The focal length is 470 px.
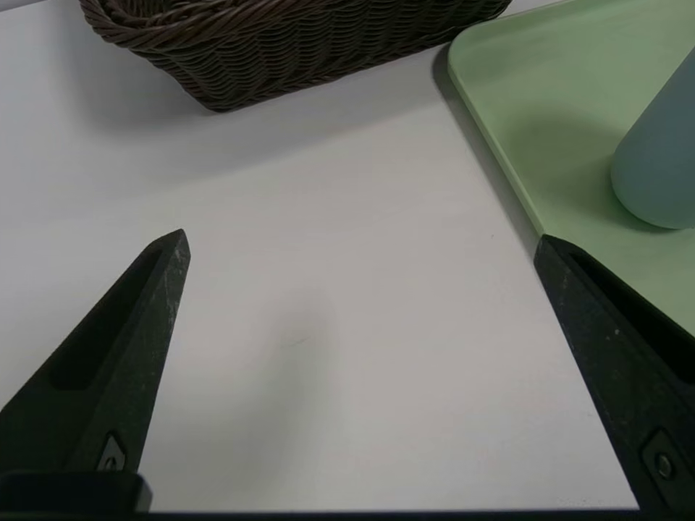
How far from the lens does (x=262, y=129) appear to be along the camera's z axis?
31.3 centimetres

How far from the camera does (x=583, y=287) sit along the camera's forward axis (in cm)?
10.2

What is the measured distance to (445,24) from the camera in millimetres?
314

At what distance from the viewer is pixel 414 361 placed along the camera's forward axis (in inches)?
9.79

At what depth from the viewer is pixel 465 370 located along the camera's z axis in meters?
0.246

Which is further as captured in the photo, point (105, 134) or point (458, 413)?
point (105, 134)

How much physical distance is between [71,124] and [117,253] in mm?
115

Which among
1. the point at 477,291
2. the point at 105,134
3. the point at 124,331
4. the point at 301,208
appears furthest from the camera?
the point at 105,134

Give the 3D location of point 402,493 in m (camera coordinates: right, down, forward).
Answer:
(0.026, 0.111, 0.223)

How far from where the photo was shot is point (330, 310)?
0.260 m

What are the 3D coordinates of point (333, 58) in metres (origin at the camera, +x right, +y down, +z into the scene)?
(-0.010, -0.131, 0.304)

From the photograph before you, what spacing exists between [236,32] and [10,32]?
262 millimetres

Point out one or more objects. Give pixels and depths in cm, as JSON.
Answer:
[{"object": "dark basket", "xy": [282, 36], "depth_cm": 25.4}]

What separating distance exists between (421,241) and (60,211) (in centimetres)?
22.9

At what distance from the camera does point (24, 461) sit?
5.9cm

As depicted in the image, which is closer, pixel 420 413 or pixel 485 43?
pixel 420 413

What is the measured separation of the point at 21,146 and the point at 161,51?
0.162m

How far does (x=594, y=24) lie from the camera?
1.120ft
